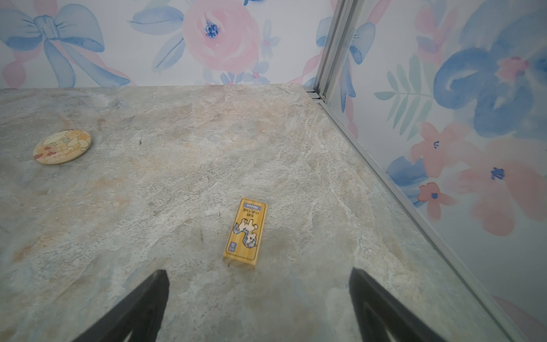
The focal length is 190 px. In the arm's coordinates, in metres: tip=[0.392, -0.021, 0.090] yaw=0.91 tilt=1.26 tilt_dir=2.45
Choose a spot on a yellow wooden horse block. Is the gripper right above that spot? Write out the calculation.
Yellow wooden horse block: at (246, 233)
Where the gripper would land: (246, 316)
Offset right in the image ≈ -0.004 m
Offset up in the image ≈ 0.057 m
Image right, in the arm's axes = (cos(yaw), sin(yaw)) = (cos(0.91), sin(0.91)) = (0.614, 0.790)
Image up, in the arm's axes = (-sin(yaw), cos(yaw)) = (-0.790, 0.614)
Move = offset right * image right + offset up * image up = -0.004 * (0.614, 0.790) + 0.057 * (-0.790, 0.614) = (-0.047, 0.032) m
Target = tip + move = (0.392, -0.021) + (-0.047, 0.032) = (0.345, 0.011) m
Distance to move = sqrt((-0.047)^2 + 0.032^2) = 0.057 m
Lined up (within 0.02 m)? 0.057 >= 0.02, so no
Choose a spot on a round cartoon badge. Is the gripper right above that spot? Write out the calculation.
Round cartoon badge: at (62, 146)
Where the gripper would land: (246, 316)
Offset right in the image ≈ -0.233 m
Offset up in the image ≈ 0.160 m
Image right, in the arm's axes = (cos(yaw), sin(yaw)) = (cos(0.91), sin(0.91)) = (0.614, 0.790)
Image up, in the arm's axes = (-sin(yaw), cos(yaw)) = (-0.790, 0.614)
Move = offset right * image right + offset up * image up = -0.233 * (0.614, 0.790) + 0.160 * (-0.790, 0.614) = (-0.269, -0.086) m
Target = tip + move = (0.392, -0.021) + (-0.269, -0.086) = (0.123, -0.107) m
Distance to move = sqrt((-0.269)^2 + (-0.086)^2) = 0.282 m
Lined up (within 0.02 m)? 0.282 >= 0.02, so no
